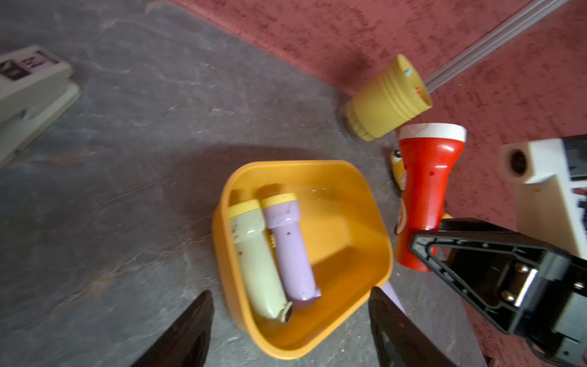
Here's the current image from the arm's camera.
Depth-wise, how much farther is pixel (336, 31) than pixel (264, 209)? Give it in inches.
8 in
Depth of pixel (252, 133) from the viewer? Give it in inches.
12 in
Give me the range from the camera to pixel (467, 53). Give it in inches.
23 in
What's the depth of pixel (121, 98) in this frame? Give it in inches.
8 in
